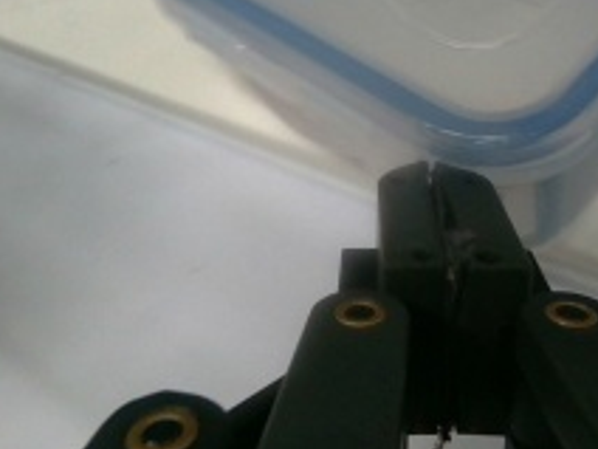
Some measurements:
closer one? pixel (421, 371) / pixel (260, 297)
pixel (421, 371)
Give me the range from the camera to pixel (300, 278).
approx. 6.5 inches
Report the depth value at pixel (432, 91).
approx. 3.3 inches
